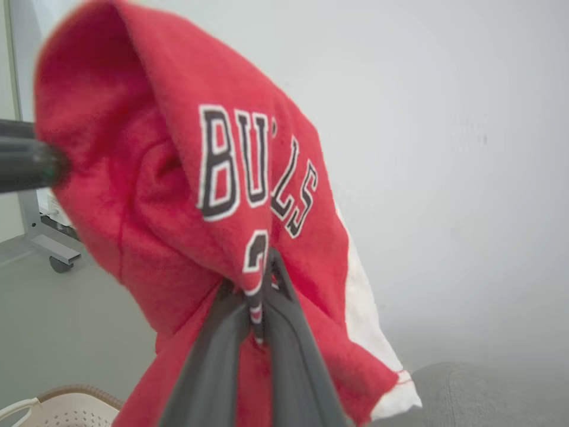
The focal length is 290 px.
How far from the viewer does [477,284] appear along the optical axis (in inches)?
22.60

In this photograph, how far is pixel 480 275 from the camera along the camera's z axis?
0.57 meters

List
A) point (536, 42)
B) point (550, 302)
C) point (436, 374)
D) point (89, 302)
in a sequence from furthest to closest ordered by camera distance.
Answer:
point (89, 302), point (550, 302), point (536, 42), point (436, 374)

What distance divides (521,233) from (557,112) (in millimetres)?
198

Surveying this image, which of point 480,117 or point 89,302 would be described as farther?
point 89,302

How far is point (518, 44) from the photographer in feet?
1.50

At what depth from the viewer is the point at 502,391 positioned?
0.33 metres

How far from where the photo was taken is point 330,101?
22.23 inches

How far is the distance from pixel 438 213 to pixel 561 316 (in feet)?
0.98

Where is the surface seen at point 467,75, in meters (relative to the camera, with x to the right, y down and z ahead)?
(0.288, -0.218, 0.488)

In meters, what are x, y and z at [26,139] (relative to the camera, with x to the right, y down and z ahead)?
(-0.091, -0.027, 0.095)

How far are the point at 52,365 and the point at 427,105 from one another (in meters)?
0.89

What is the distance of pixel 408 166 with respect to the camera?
555 mm

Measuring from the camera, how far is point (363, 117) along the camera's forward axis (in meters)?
0.56

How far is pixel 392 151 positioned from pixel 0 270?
1.06 m

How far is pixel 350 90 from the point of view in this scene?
0.55 metres

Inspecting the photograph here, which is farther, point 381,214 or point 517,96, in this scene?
point 381,214

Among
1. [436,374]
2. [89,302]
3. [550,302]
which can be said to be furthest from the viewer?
[89,302]

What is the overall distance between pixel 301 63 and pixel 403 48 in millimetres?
172

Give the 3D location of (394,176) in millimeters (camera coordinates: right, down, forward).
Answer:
(205, -69, 568)

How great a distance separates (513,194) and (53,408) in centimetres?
80.7

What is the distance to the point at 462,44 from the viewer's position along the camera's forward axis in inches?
18.87

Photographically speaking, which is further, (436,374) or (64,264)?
(64,264)
